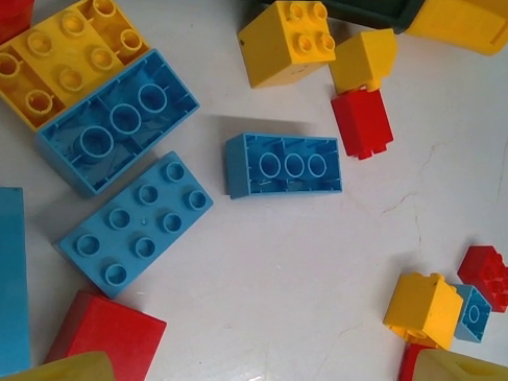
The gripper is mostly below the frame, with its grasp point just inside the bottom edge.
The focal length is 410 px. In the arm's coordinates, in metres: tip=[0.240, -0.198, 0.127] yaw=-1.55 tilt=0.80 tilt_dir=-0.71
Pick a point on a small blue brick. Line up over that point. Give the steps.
Small blue brick: pixel (263, 163)
Spot straight below the gripper: (144, 329)
Gap right in the picture ≈ 0.068 m
Gap up in the picture ≈ 0.078 m
Picture right, in the arm's axes = (cos(yaw), sin(yaw)) = (cos(-1.55), sin(-1.55)) = (0.021, -1.000)
Picture up, in the arm's axes = (-sin(yaw), cos(yaw)) = (1.000, 0.021)
Move = gap right × picture right + gap up × picture up = 0.068 × (0.021, -1.000) + 0.078 × (1.000, 0.021) = (0.079, -0.066) m
Target = tip + move = (0.240, -0.198) + (0.079, -0.066) = (0.319, -0.264) m
Distance to move = √(0.079² + (-0.066)²) = 0.103 m
Already lined up (within 0.02 m)? 0.103 ≥ 0.02, so no
